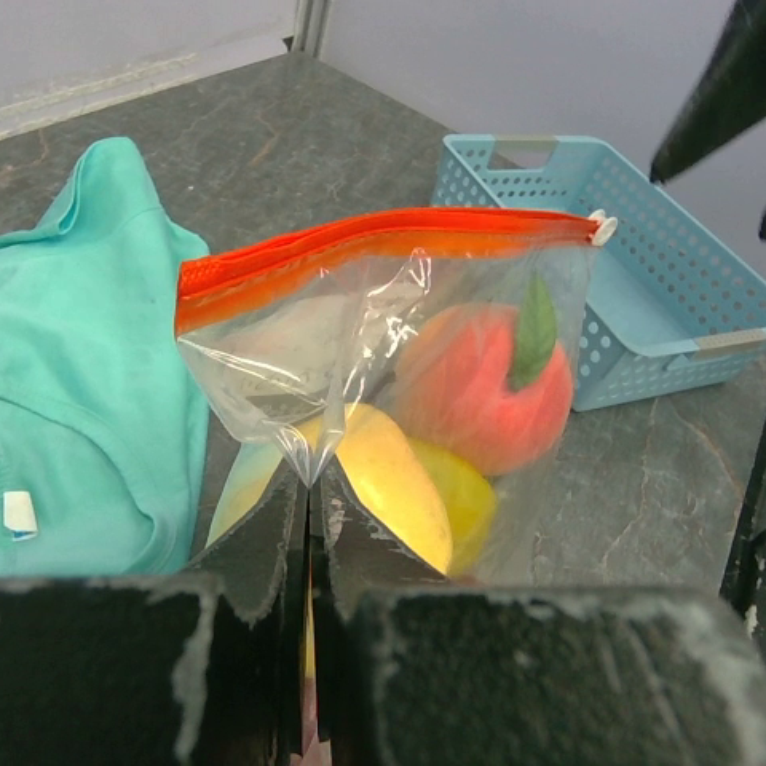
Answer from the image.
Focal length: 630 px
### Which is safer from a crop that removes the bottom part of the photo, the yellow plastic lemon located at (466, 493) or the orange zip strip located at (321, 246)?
the orange zip strip

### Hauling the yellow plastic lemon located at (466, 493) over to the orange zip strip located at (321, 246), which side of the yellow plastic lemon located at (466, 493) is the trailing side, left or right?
right

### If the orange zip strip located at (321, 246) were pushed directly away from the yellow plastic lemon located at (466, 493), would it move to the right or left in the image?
left

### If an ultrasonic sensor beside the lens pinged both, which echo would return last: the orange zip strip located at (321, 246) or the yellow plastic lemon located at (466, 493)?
the yellow plastic lemon

